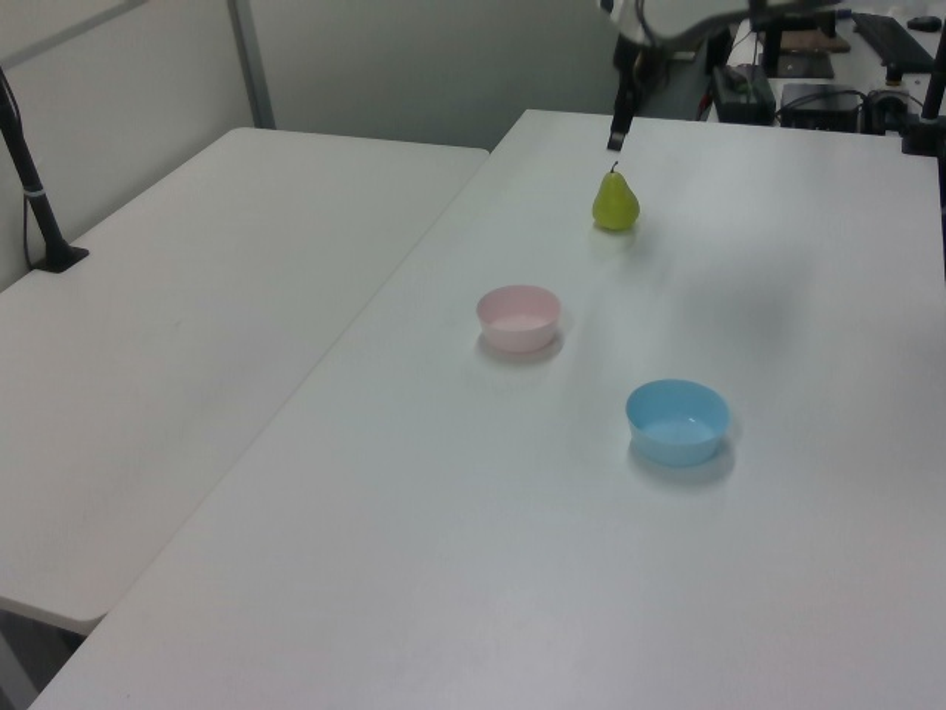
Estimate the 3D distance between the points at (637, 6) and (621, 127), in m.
0.168
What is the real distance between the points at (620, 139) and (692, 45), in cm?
24.4
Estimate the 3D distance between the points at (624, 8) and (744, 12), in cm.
23.6
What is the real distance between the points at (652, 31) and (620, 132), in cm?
20.6
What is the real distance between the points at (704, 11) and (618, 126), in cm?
26.3
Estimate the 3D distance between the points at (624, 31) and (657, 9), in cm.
15.8
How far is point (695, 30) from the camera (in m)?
1.076
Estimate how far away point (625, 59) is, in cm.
126.6
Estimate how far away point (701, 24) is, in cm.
106.8
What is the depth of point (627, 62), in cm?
126.8
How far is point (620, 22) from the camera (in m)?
1.248
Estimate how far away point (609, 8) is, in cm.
126.8
